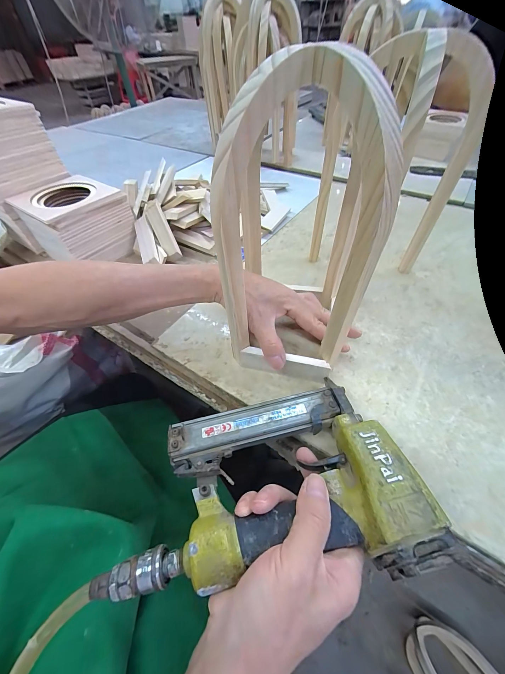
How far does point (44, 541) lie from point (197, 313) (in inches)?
10.89

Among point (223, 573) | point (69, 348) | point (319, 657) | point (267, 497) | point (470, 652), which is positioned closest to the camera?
point (223, 573)

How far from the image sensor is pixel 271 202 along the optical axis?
0.54 metres

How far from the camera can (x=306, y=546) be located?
153 millimetres

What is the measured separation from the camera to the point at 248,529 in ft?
0.58

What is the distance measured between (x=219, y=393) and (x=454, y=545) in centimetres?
22.8

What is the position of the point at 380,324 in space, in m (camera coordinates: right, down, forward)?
(0.169, -0.017, 0.339)

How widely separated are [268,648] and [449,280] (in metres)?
0.46

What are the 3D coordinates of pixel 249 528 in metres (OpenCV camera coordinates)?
(-0.002, 0.132, 0.178)

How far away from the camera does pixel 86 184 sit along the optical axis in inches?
17.16

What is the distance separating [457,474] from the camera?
0.745ft

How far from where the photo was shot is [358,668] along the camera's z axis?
0.60m

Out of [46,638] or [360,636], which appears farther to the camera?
[360,636]

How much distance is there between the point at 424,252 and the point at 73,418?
63.1 cm

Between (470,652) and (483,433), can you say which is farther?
(470,652)

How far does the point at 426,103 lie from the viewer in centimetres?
21.8

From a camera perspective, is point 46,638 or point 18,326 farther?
point 18,326

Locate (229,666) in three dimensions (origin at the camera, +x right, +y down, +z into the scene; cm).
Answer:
(-1.2, 16.8, 13.1)

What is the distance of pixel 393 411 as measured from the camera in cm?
26.4

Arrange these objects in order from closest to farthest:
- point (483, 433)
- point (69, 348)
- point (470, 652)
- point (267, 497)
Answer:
point (267, 497)
point (483, 433)
point (69, 348)
point (470, 652)

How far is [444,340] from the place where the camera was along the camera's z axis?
319 millimetres

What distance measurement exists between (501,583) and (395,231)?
48.1 centimetres

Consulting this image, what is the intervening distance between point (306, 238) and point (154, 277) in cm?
31.9
